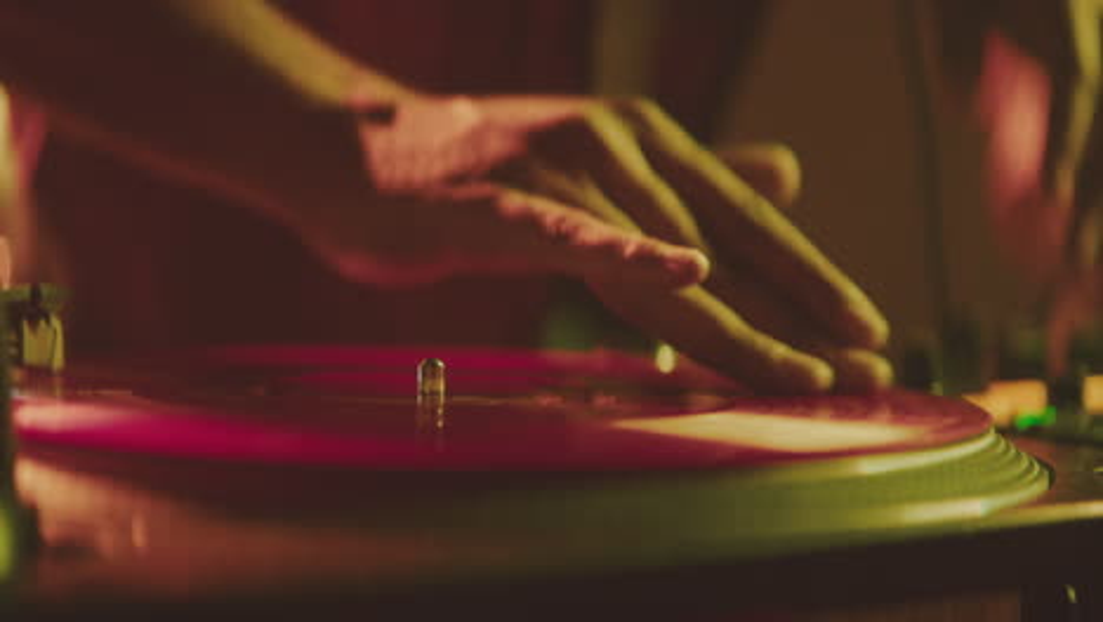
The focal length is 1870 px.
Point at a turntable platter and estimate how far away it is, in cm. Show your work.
Pixel: (470, 411)
Edges: (17, 404), (986, 425)
Span in the image = √((986 − 17)² + (425 − 404)²) = 969 px
Physical span ≈ 30.0 cm
Depth = focal length × physical span ÷ span in the image = 1870 × 30.0 ÷ 969 = 57.9 cm
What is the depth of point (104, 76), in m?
0.570
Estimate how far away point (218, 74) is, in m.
0.572
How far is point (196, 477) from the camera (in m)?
0.477
